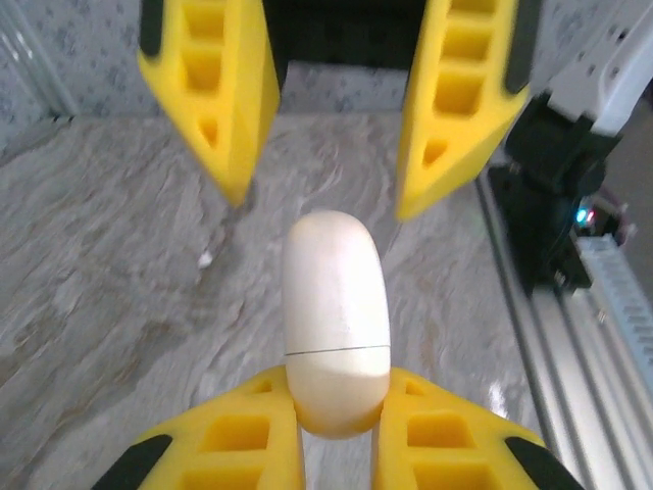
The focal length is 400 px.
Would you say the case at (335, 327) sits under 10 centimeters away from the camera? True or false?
true

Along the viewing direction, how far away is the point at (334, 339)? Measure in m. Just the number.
0.067

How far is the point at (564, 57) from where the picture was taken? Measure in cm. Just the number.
63.0

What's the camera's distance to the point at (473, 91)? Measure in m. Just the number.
0.096

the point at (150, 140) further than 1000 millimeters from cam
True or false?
false

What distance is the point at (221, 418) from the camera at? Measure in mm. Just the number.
68

